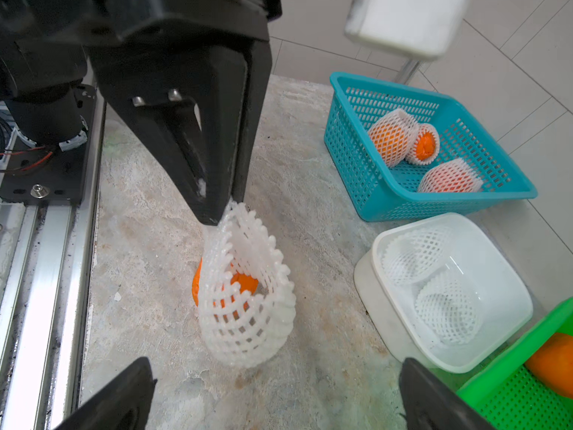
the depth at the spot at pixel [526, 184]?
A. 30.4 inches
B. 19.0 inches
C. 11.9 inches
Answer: B. 19.0 inches
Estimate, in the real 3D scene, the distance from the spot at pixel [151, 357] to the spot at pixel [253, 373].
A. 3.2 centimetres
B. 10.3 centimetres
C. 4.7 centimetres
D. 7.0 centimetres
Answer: B. 10.3 centimetres
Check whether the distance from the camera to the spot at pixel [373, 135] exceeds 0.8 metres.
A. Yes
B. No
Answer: B. No
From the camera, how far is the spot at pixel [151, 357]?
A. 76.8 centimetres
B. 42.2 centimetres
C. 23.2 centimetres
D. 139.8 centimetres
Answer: C. 23.2 centimetres
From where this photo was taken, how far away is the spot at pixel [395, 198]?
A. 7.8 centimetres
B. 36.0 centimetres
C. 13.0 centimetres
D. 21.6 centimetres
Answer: B. 36.0 centimetres
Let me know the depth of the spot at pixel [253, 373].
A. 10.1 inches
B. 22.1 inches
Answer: A. 10.1 inches
